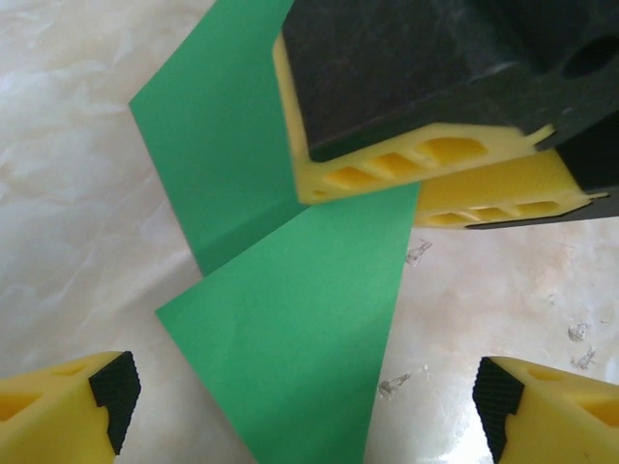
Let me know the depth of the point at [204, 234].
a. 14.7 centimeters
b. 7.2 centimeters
a. 14.7 centimeters
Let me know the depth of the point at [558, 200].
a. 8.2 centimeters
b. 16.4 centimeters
a. 8.2 centimeters
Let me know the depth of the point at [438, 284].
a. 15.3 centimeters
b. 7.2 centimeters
a. 15.3 centimeters
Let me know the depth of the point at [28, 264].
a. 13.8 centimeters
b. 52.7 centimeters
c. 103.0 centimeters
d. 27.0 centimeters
a. 13.8 centimeters
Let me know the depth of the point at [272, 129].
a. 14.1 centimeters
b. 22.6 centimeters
a. 14.1 centimeters
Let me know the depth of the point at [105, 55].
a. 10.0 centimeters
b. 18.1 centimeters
b. 18.1 centimeters
